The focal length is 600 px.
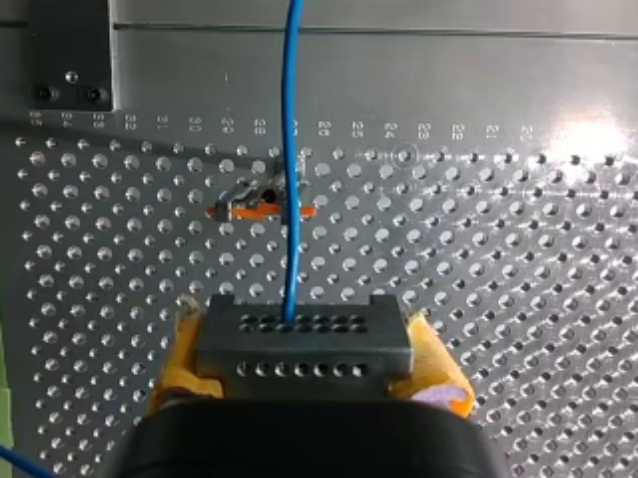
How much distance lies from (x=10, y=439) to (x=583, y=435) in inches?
15.57

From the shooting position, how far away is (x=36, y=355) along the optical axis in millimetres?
403

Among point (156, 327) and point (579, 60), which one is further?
point (156, 327)

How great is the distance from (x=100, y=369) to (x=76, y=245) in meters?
0.087

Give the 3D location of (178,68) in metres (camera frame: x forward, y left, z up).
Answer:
(0.362, 0.085, 0.103)

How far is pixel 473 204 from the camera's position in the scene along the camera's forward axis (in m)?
0.376

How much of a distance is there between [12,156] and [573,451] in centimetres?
41.5

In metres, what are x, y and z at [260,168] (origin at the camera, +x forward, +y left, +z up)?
(0.373, 0.037, 0.044)

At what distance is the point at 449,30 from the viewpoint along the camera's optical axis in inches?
13.99

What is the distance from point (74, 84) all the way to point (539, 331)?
1.084 ft

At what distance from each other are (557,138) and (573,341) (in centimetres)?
13.1

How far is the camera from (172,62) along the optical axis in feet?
1.186

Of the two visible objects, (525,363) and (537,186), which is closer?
(537,186)

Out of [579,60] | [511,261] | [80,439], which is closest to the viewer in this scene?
[579,60]

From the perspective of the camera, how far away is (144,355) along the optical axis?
40.1 cm

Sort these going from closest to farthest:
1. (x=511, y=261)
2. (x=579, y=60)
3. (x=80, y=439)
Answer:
(x=579, y=60) → (x=511, y=261) → (x=80, y=439)

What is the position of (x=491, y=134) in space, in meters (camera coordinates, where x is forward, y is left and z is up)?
(0.367, -0.103, 0.063)

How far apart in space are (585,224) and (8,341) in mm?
383

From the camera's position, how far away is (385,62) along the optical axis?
360 millimetres

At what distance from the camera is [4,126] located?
370 mm

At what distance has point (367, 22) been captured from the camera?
35.5cm

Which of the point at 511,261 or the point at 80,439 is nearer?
the point at 511,261

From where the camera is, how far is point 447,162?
0.371 m
